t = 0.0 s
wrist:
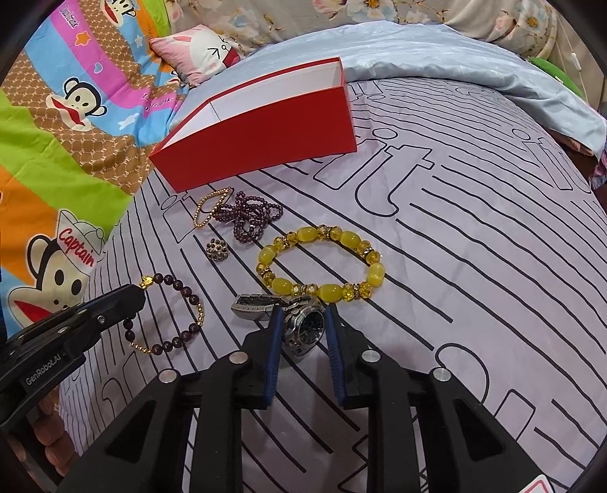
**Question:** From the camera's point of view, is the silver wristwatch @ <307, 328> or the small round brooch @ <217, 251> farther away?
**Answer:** small round brooch

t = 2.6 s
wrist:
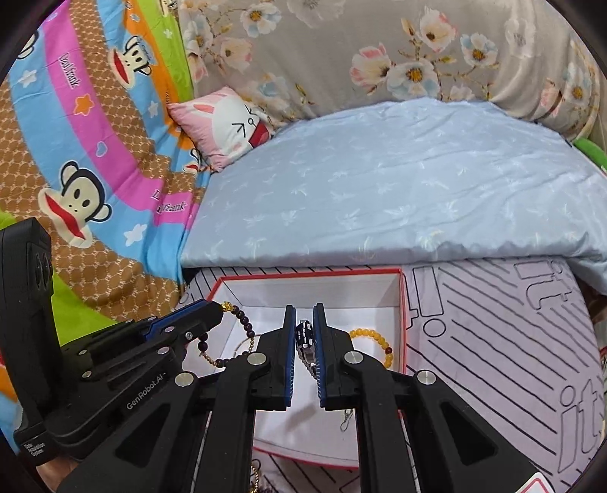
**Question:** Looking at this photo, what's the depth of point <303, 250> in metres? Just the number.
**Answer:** 0.335

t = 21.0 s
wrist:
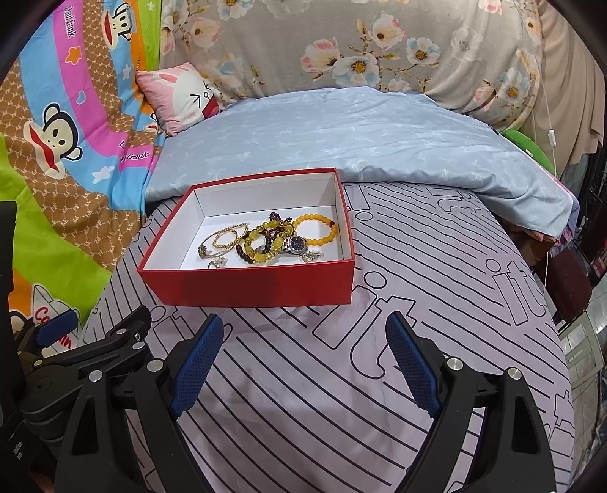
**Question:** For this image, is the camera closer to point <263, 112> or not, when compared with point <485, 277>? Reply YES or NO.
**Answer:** NO.

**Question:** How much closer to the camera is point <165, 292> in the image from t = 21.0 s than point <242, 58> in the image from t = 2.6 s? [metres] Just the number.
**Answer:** 0.475

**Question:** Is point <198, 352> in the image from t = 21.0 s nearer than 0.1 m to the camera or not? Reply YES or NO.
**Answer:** YES.

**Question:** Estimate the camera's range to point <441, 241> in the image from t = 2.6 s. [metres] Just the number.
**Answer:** 0.265

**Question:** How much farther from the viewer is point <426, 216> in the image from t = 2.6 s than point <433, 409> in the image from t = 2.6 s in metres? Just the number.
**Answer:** 0.254

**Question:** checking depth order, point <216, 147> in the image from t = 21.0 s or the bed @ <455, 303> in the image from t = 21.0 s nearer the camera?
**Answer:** bed @ <455, 303> in the image from t = 21.0 s

